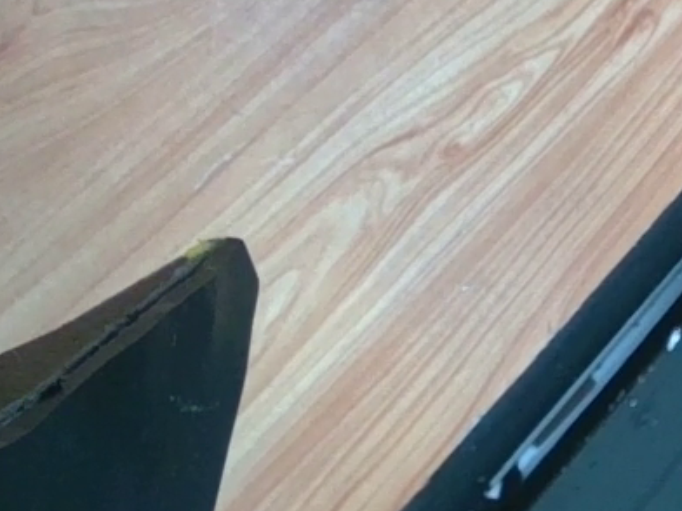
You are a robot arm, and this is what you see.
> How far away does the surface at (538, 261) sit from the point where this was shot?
0.331 m.
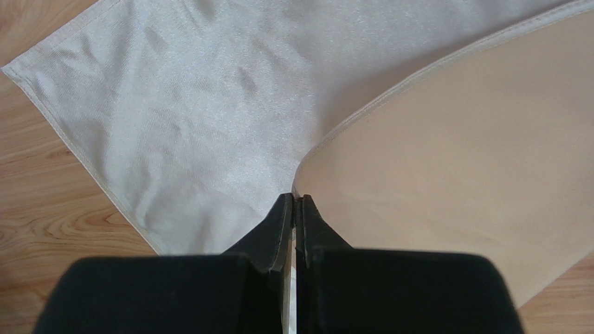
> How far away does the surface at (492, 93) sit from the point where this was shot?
0.174 m.
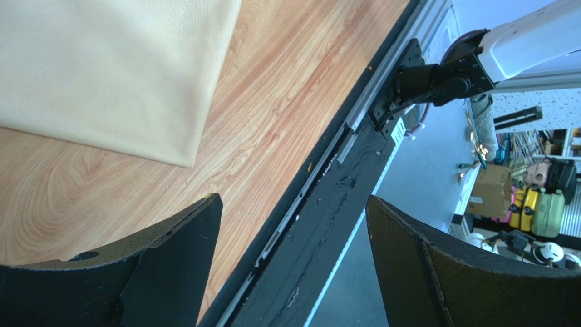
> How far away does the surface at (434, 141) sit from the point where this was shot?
0.655 m.
